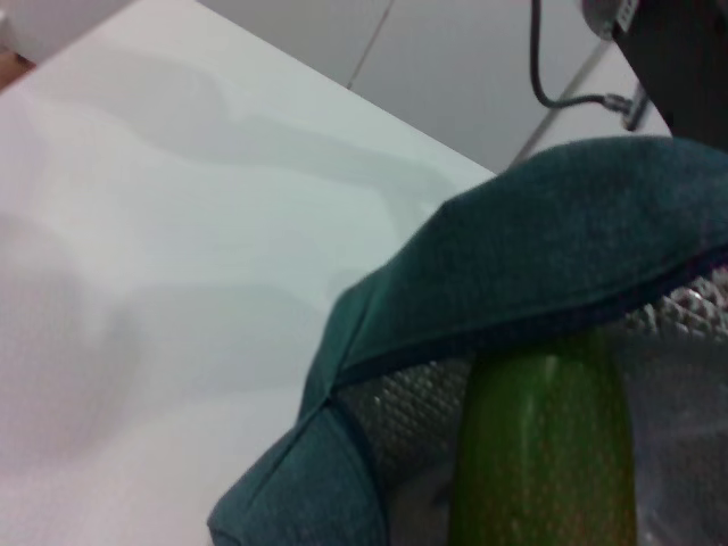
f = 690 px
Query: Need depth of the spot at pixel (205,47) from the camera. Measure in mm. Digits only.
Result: 561
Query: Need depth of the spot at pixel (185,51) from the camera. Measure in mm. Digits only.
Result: 541
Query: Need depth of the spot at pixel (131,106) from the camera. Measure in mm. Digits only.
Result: 457
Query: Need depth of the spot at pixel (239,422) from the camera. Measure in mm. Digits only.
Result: 323
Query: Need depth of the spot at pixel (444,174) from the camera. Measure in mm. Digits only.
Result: 627
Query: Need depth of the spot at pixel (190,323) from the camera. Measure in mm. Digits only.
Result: 351
